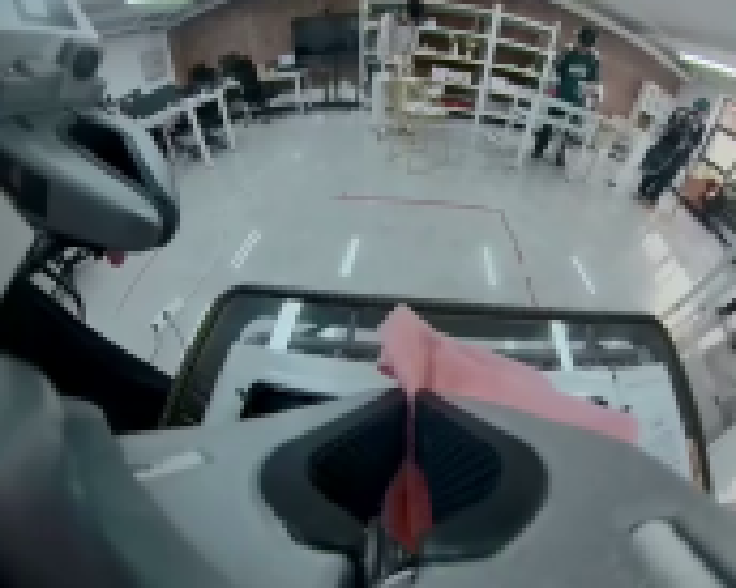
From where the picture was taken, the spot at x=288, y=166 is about 7ft away.
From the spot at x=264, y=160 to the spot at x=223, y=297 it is 8ft.
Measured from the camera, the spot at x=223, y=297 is 1ft away.
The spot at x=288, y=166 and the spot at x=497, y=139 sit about 9ft from each other.
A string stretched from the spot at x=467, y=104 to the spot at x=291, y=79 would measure 11ft.
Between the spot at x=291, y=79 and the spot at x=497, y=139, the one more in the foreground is the spot at x=497, y=139.
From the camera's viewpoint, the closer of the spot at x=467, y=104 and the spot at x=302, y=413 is the spot at x=302, y=413.
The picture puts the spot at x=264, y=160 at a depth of 7ft.
